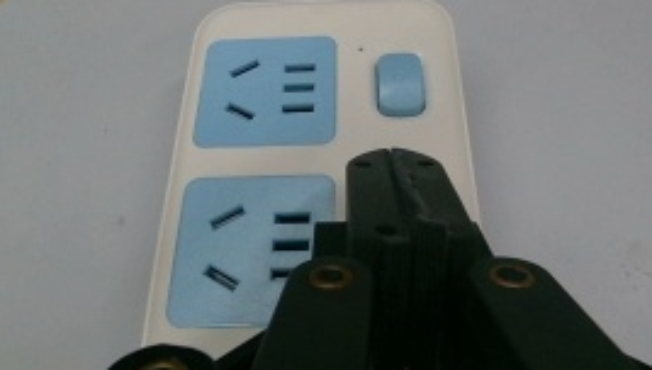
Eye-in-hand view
- camera to the strip at x=315, y=149 longer than camera to the point at x=407, y=178?
- yep
- camera to the point at x=234, y=268 longer than camera to the point at x=147, y=251?
- nope
- camera to the point at x=478, y=42 longer than camera to the point at x=234, y=157?
- yep
- camera to the point at x=555, y=344 longer than camera to the point at x=609, y=47?
- nope
- need distance the point at x=234, y=157 to the strip at x=315, y=149
A rough figure will do.
- Approximately 2 cm.
- How far off is the point at x=147, y=251 from the point at x=407, y=178? A rough figure will do.
- Around 9 cm.
